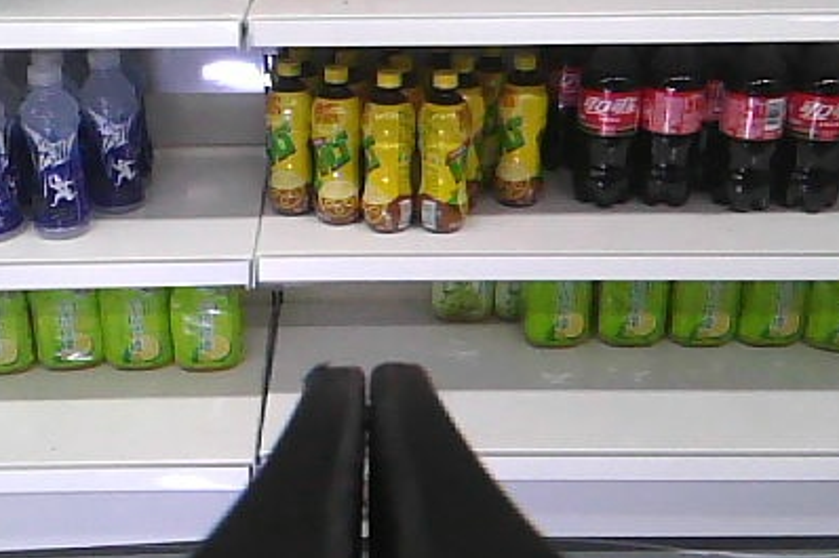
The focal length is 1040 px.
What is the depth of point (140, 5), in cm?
120.5
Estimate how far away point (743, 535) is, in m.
1.40
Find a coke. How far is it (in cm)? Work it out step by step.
Position in the image: (610, 76)
Edges: (576, 121), (635, 128)
Apparent size = √((635 - 576)² + (128 - 121)²) = 59 px
True size ≈ 7.4 cm
Depth = focal length × true size / apparent size = 1040 × 7.4 / 59 = 130.4 cm
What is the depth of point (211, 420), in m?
1.39
